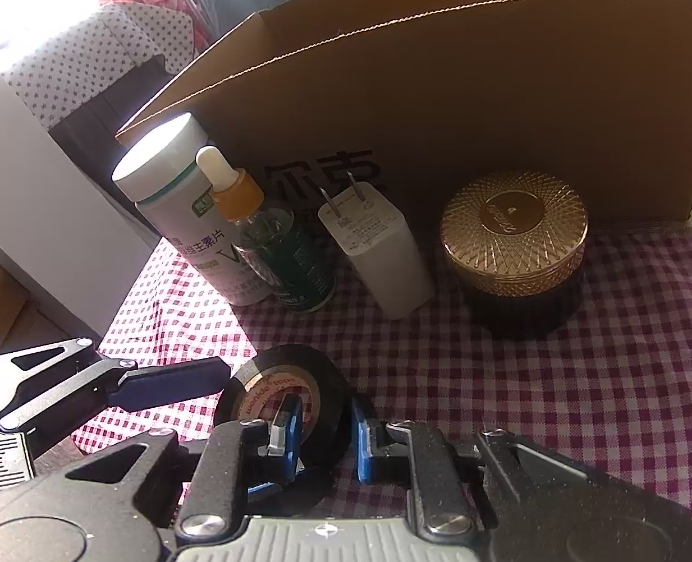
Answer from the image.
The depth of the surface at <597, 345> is 13.5 cm.
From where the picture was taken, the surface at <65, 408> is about 12.5 cm away.
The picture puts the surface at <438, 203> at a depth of 19.0 cm.
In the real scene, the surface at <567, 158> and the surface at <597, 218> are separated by 3.6 cm, point to point.
